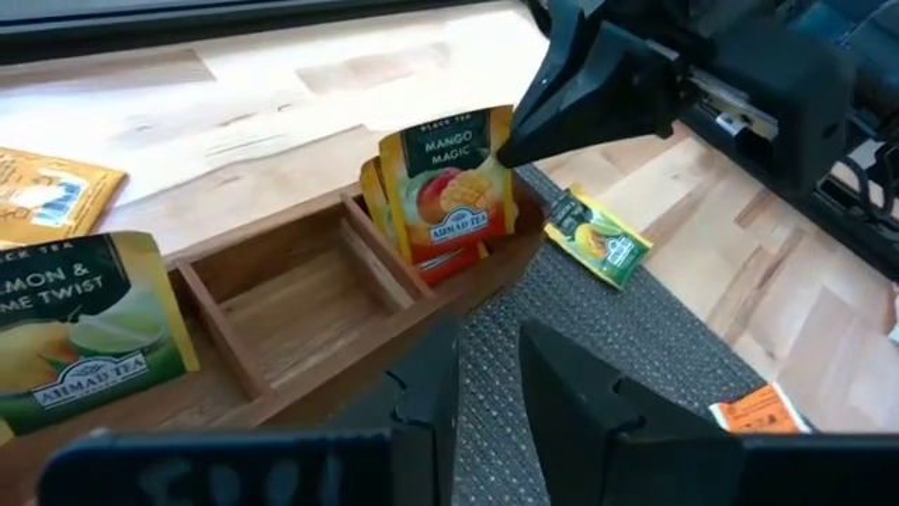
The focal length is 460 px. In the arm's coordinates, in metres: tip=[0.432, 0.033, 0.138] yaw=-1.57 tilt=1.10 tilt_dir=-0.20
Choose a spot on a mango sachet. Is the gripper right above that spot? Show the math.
Mango sachet: at (585, 229)
Where the gripper would land: (376, 476)
Offset right in the picture ≈ 0.128 m
Offset up in the picture ≈ 0.172 m
Picture right, in the arm's axes = (cos(yaw), sin(yaw)) = (cos(-1.57), sin(-1.57)) = (0.001, -1.000)
Picture up, in the arm's axes = (-sin(yaw), cos(yaw)) = (1.000, 0.001)
Move = offset right × picture right + offset up × picture up = 0.128 × (0.001, -1.000) + 0.172 × (1.000, 0.001) = (0.172, -0.128) m
Goal = tip + move = (0.432, 0.033) + (0.172, -0.128) = (0.604, -0.095) m
Distance to move = √(0.172² + (-0.128)²) = 0.214 m
Lined up (within 0.02 m)? 0.214 ≥ 0.02, so no
